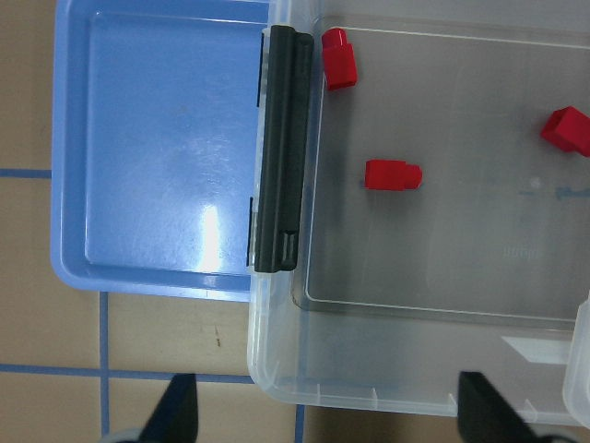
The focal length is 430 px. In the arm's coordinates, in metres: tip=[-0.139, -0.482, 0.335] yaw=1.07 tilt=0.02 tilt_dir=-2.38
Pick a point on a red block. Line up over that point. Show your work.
Red block: pixel (566, 129)
Spot straight below the gripper: (315, 244)
Offset right in the picture ~ 0.268 m
Offset up in the picture ~ 0.126 m
Picture right, in the arm's axes = (cos(yaw), sin(yaw)) = (cos(1.07), sin(1.07)) = (0.480, 0.877)
Picture up, in the arm's axes = (-sin(yaw), cos(yaw)) = (-0.877, 0.480)
Move = offset right * picture right + offset up * picture up = 0.268 * (0.480, 0.877) + 0.126 * (-0.877, 0.480) = (0.018, 0.296) m
Goal = tip + move = (-0.139, -0.482) + (0.018, 0.296) = (-0.121, -0.186) m
Distance to move = sqrt(0.018**2 + 0.296**2) = 0.297 m
Lined up already (within 0.02 m)? 0.297 >= 0.02, so no
